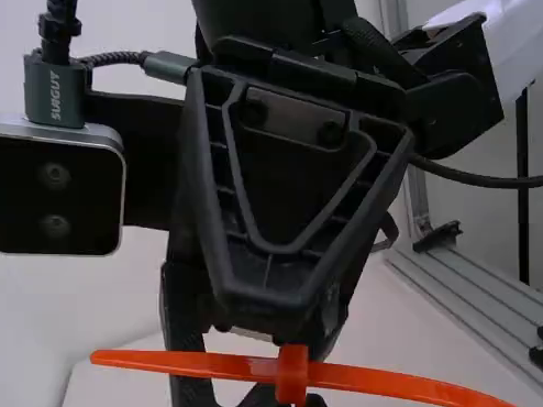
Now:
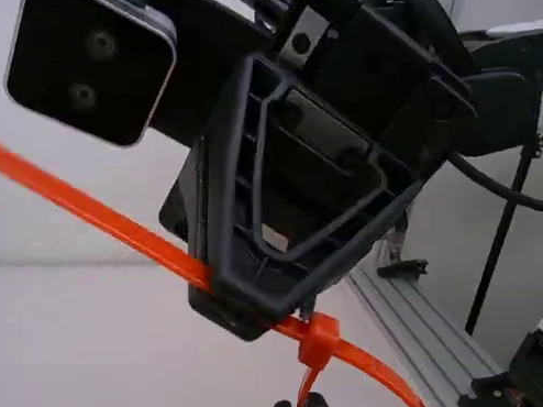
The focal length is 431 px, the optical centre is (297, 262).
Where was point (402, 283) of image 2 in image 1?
[442, 251]
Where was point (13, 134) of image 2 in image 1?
hidden
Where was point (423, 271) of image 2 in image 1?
[458, 231]
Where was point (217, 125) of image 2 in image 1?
moved
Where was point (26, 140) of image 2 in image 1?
hidden
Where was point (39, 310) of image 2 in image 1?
[121, 393]
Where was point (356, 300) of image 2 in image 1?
[403, 285]
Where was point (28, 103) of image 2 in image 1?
moved
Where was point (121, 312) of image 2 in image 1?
hidden
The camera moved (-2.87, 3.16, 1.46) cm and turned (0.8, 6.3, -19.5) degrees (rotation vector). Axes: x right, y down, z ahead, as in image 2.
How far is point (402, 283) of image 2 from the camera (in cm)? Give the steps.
In image 1: (442, 251)
Lens distortion: small
Without the rotation = (442, 251) rotated by (-0.8, -6.3, 19.5) degrees = (386, 297)
Shift in x = 386 - 402 = -16 px
Pixels from centre = 386 - 297 = 89 px
Depth = (focal length * move right - pixels from centre * move ahead) / shift = (431 * (-2.87) - 89 * 1.46) / (-16) = (-1236.97 - 129.94) / (-16) = -1366.91 / (-16) = 85.4 cm
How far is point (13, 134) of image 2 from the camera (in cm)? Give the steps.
In image 1: hidden, so can't triangulate
Depth by eye: about 71.0 cm
